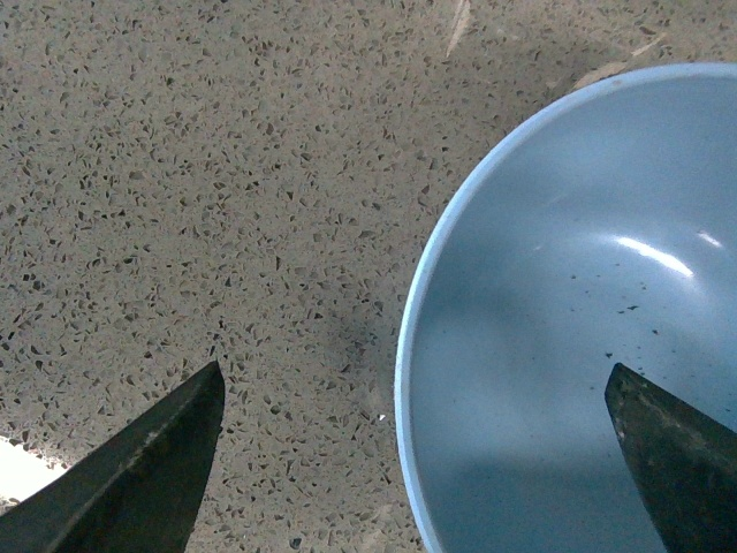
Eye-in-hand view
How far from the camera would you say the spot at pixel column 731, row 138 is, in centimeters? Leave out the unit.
10.2
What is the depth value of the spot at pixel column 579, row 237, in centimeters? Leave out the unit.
14.1
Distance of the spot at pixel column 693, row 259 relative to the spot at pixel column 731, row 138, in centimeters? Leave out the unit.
5.2
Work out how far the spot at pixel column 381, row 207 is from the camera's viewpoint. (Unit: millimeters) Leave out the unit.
141
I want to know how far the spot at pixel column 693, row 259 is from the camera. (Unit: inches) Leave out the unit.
5.6
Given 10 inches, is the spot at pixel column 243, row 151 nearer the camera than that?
yes
